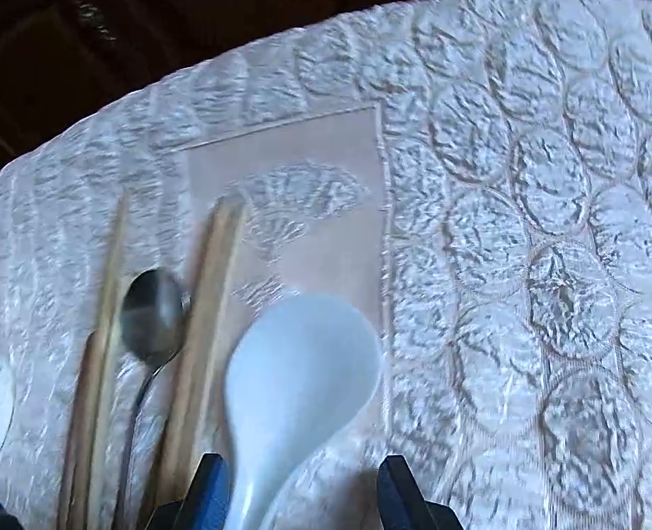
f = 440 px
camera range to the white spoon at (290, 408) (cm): 14.1
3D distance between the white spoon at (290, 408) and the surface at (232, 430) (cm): 2.3
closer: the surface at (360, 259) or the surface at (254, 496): surface at (254, 496)
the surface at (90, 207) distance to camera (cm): 23.5
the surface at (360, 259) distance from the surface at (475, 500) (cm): 9.4
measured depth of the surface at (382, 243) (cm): 16.4
